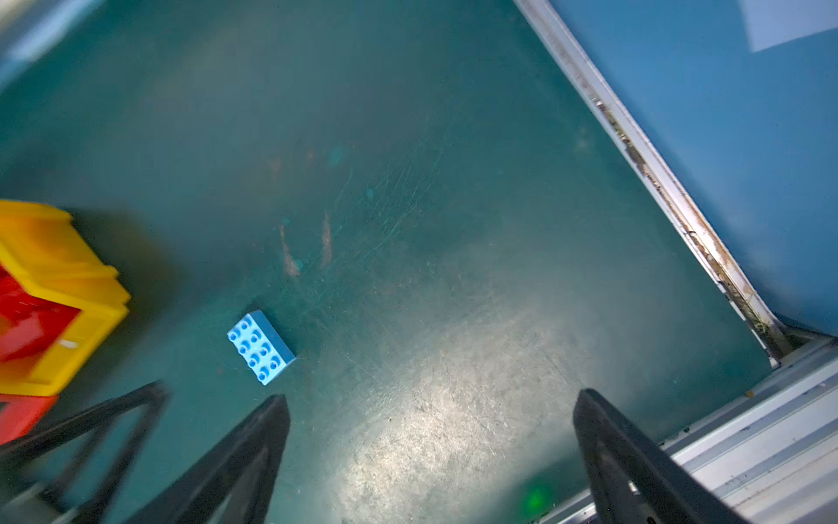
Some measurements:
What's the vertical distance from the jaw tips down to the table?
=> ~20.1 cm
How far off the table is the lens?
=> ~29.6 cm
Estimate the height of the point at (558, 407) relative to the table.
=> ~0.0 cm
